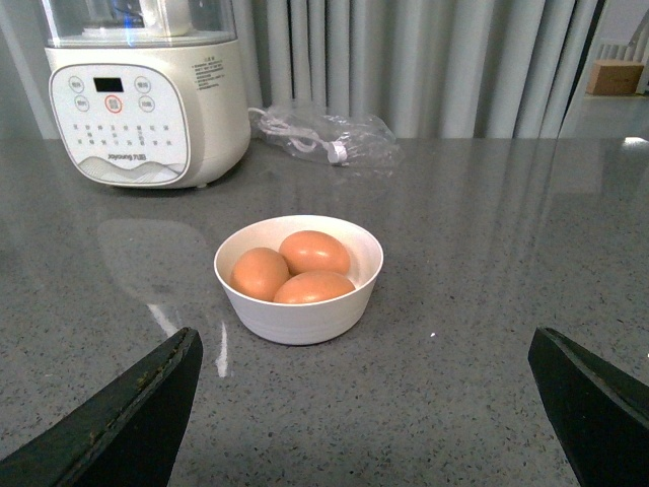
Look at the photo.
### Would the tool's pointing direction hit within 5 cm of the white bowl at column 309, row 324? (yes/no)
No

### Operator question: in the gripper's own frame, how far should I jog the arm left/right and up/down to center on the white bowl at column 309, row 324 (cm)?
1.8 cm left and 9.8 cm down

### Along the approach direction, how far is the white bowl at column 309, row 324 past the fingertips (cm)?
11.9 cm

